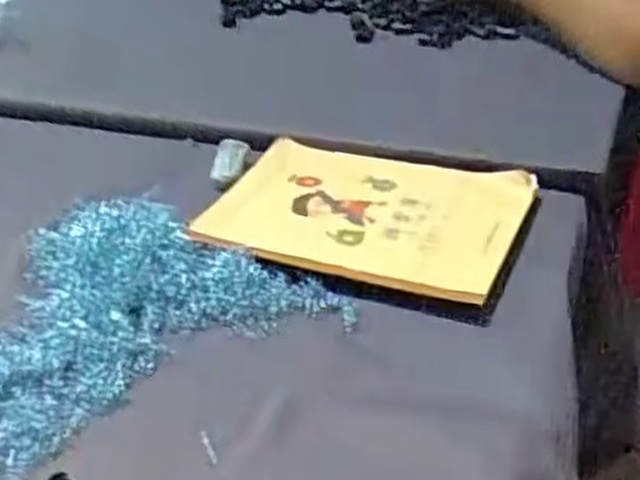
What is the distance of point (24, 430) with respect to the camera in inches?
18.61

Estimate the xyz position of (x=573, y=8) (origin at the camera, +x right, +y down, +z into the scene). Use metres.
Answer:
(0.228, -0.208, 0.760)

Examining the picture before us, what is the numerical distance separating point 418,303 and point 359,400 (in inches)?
3.24

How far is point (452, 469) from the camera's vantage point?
0.437 metres

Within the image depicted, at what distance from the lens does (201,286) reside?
0.551m

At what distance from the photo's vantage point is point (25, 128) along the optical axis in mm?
778

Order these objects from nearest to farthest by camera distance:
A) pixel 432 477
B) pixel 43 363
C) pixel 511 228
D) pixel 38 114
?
pixel 432 477
pixel 43 363
pixel 511 228
pixel 38 114

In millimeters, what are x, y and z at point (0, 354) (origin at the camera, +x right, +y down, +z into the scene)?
(-185, 66, 517)

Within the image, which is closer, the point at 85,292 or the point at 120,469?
the point at 120,469

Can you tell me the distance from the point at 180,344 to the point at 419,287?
14.9 centimetres

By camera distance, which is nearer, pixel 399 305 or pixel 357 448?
pixel 357 448

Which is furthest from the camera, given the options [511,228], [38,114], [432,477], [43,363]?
[38,114]

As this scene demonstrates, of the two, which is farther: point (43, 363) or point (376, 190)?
point (376, 190)

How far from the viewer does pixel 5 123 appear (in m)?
0.777

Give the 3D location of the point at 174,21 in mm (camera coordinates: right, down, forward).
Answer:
(-222, -335, 1335)

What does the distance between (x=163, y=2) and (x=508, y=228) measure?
867mm

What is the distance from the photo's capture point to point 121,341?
519 millimetres

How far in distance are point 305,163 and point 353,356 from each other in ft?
0.672

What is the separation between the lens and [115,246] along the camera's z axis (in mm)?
570

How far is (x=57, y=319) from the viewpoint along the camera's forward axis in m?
0.531

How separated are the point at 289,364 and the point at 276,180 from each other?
0.638 ft

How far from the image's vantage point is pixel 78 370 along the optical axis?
50.6 centimetres

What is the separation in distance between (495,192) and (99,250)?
0.891 ft
